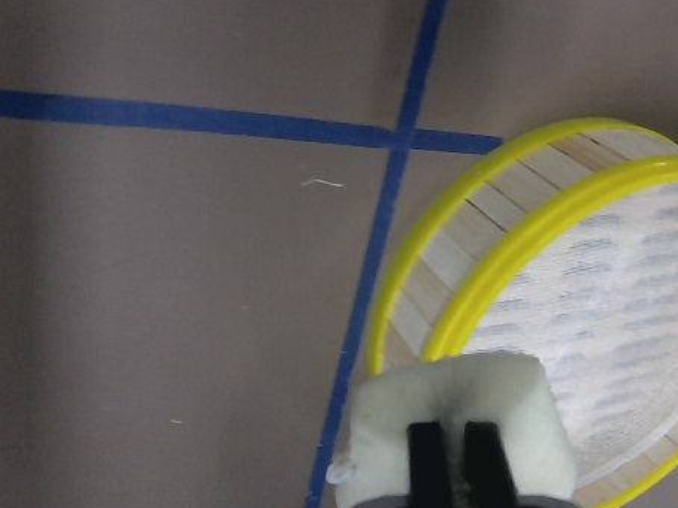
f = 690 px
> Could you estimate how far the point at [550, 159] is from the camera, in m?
About 0.308 metres
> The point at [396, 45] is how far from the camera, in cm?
About 28.7 centimetres
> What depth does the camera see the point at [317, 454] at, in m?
About 0.382 metres
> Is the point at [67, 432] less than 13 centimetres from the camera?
No
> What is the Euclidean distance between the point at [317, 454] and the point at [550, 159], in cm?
About 20.0 centimetres
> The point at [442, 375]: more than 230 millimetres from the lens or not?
No
